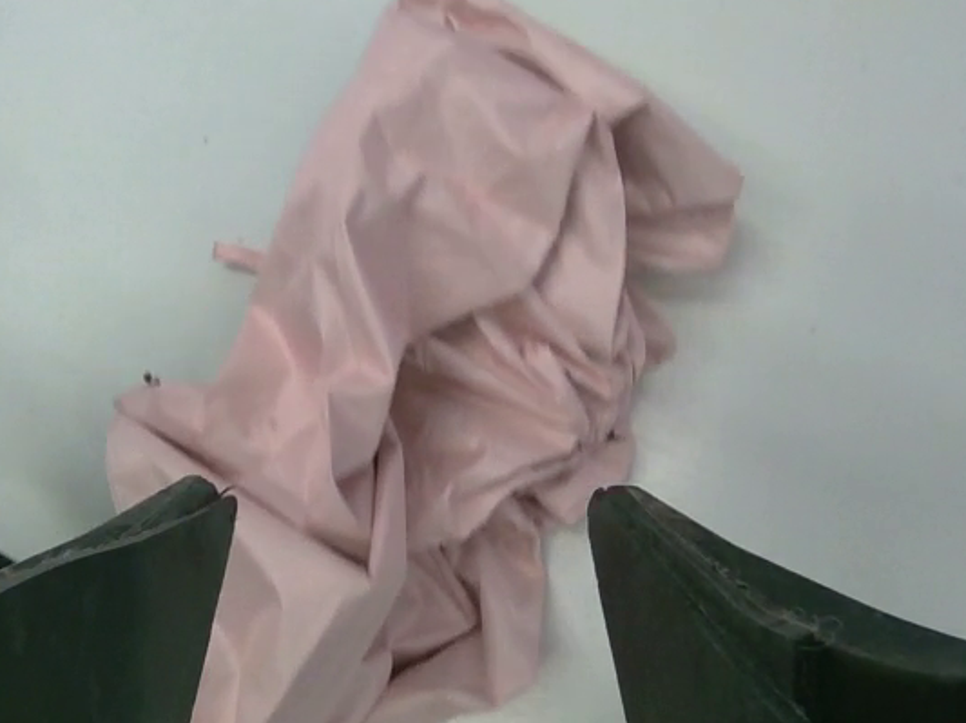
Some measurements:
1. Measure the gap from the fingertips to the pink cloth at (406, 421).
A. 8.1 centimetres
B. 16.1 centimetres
B
